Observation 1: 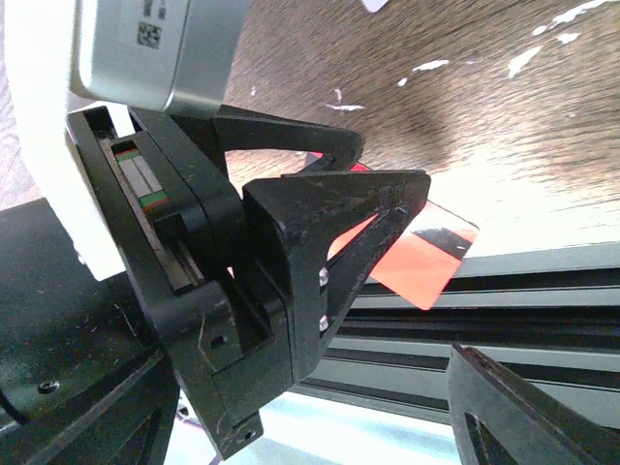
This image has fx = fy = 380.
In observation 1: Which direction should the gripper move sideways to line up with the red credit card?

Right

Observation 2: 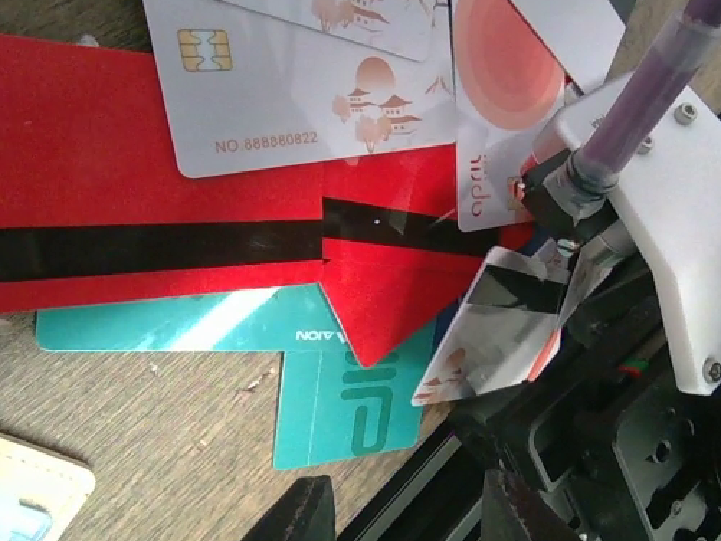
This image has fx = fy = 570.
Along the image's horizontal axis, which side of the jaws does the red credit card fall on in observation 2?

Left

